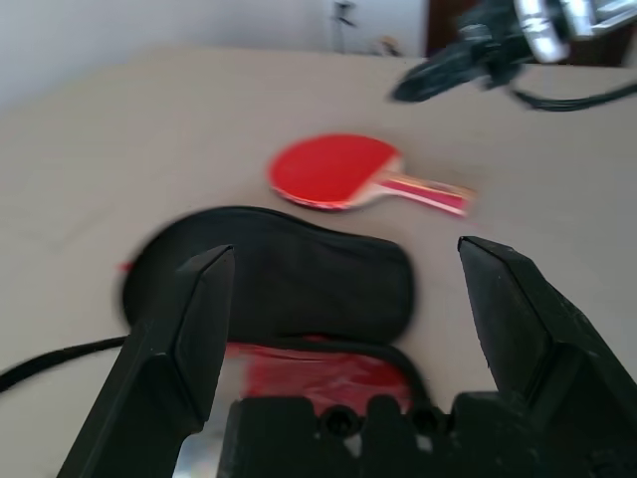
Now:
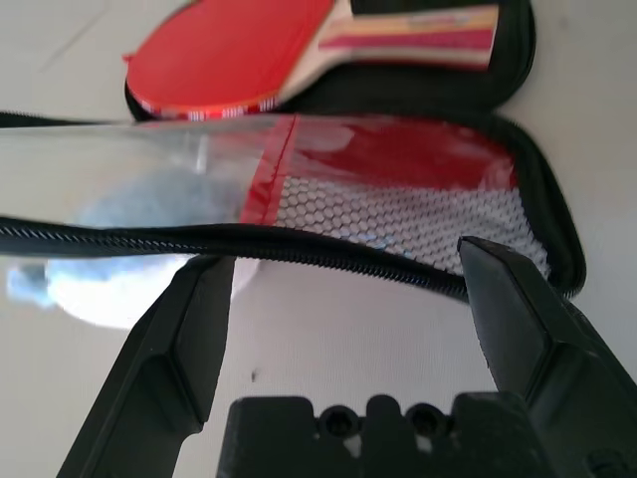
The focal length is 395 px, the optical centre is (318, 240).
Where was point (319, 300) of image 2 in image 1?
out of view
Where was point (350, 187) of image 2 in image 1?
hidden
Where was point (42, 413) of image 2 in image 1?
out of view
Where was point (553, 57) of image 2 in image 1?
[434, 306]
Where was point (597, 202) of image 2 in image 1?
hidden
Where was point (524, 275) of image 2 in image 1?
on the gripper
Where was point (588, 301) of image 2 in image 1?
out of view
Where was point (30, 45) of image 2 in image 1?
[42, 242]
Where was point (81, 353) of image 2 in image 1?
out of view
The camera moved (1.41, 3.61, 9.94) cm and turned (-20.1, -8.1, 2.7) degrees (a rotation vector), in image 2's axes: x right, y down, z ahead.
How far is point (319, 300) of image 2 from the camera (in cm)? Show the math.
In image 1: out of view, so can't triangulate
Depth ≈ 16.9 cm
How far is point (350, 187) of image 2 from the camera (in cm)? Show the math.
In image 1: hidden, so can't triangulate
Depth ≈ 15.9 cm
